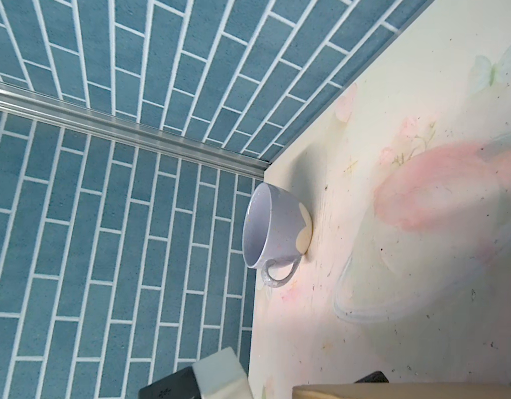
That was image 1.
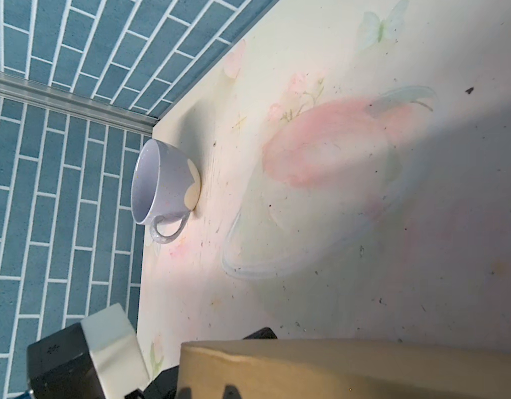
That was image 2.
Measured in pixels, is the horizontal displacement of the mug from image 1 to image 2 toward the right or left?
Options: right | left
left
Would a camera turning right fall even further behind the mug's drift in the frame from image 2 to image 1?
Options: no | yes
no
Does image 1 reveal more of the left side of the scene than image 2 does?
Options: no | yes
yes
